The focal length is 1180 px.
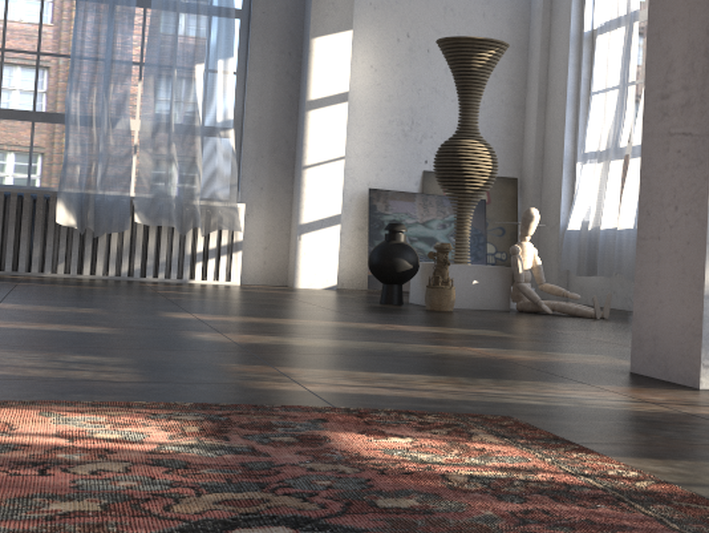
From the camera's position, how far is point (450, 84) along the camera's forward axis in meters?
13.4

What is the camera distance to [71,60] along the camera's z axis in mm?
12252

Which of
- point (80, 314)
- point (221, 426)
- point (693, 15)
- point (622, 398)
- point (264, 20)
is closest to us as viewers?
point (221, 426)

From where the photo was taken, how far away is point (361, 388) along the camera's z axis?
151 inches

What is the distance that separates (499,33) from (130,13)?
4171mm

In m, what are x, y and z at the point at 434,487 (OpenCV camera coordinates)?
(0.15, 0.41, 2.22)

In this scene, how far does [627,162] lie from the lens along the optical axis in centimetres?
1172

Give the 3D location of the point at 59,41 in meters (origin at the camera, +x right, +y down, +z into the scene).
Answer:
(-3.04, -2.33, 12.35)

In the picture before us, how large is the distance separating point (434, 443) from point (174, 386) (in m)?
1.20

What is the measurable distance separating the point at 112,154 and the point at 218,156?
105 centimetres

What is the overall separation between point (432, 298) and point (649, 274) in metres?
4.50

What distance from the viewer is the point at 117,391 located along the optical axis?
11.4 feet

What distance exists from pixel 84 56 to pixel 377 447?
34.2ft

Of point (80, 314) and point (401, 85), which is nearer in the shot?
point (80, 314)

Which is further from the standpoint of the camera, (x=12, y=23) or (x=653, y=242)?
(x=12, y=23)

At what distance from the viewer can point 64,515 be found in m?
1.88

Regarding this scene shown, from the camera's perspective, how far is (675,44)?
15.1 ft

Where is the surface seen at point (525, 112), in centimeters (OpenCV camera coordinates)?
(200, -180, 1360)

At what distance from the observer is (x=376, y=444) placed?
265cm

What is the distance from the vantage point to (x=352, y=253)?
1316 cm

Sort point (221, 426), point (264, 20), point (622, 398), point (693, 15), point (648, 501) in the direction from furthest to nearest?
1. point (264, 20)
2. point (693, 15)
3. point (622, 398)
4. point (221, 426)
5. point (648, 501)

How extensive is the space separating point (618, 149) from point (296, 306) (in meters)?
4.11

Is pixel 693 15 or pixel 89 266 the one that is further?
pixel 89 266
